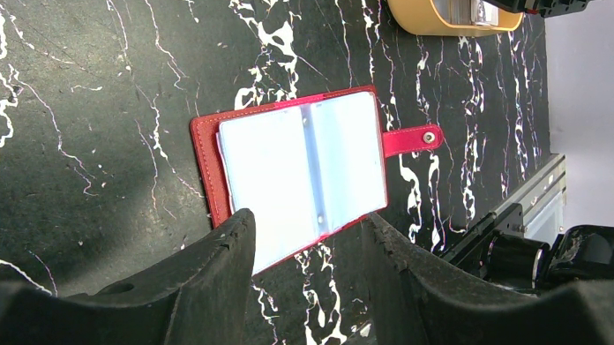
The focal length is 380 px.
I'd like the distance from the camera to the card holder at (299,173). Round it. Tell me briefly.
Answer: It's about 26 cm away.
